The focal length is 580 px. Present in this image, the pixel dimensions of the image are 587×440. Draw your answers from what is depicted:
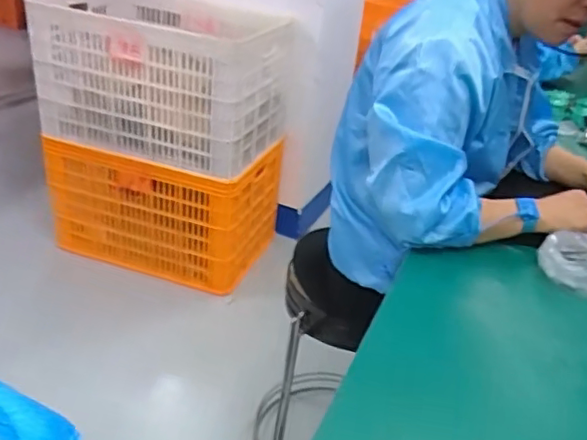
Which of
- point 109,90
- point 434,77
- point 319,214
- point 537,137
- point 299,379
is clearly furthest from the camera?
point 319,214

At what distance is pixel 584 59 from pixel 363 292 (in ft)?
4.346

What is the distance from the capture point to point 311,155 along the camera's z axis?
1959mm

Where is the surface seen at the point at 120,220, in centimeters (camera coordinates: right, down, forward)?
(-54.0, 0.2, 184.3)

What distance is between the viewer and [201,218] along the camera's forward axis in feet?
5.692

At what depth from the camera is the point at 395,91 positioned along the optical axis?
76.7 cm

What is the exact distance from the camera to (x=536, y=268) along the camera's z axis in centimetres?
76.4

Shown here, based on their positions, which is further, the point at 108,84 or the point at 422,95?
the point at 108,84

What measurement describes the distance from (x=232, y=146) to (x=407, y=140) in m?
0.941

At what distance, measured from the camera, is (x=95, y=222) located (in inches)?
73.69

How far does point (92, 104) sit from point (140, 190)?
0.919ft

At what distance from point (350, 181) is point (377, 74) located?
0.172 m

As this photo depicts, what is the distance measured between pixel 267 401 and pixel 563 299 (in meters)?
0.909

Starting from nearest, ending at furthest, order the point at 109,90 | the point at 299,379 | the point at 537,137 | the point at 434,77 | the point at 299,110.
1. the point at 434,77
2. the point at 537,137
3. the point at 299,379
4. the point at 109,90
5. the point at 299,110

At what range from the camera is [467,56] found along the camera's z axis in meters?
0.742

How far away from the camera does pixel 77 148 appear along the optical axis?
5.802 ft

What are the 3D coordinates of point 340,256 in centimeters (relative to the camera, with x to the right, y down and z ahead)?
(7.9, 6.2, 97.0)

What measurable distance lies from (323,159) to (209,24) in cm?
57.8

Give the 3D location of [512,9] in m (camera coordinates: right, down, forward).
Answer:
(0.315, -0.303, 0.816)

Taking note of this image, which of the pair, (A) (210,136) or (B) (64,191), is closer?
(A) (210,136)

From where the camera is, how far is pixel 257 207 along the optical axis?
1.872m

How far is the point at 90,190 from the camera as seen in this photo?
1825 millimetres

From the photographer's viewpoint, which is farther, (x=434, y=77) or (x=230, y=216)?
(x=230, y=216)
